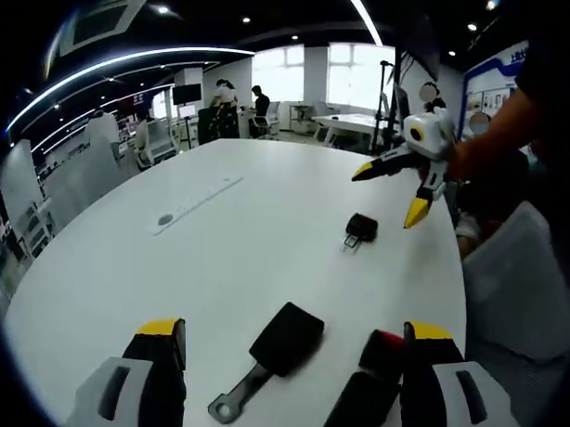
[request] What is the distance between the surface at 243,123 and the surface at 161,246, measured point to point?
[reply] 453.8 cm.
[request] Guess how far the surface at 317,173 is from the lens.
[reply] 57.2 cm.
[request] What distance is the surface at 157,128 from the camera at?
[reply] 208.7 cm.
